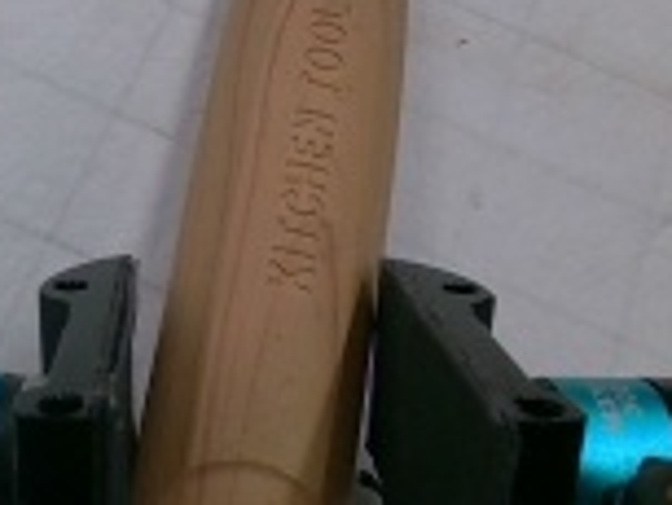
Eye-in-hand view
sensor-to-spot at <669, 419> distance - 8 centimeters
the spot at <573, 353> depth estimate - 13 centimeters
3D distance between the spot at <116, 94> and the spot at <415, 32> - 4 centimeters
the spot at <432, 182> depth estimate - 13 centimeters
distance from the spot at <309, 305> to the spot at <340, 406> - 1 centimeter
closer: the spot at <340, 406> or the spot at <415, 32> - The spot at <340, 406>
the spot at <116, 94> distance to camera - 12 centimeters
distance from camera to the spot at <309, 305> - 9 centimeters
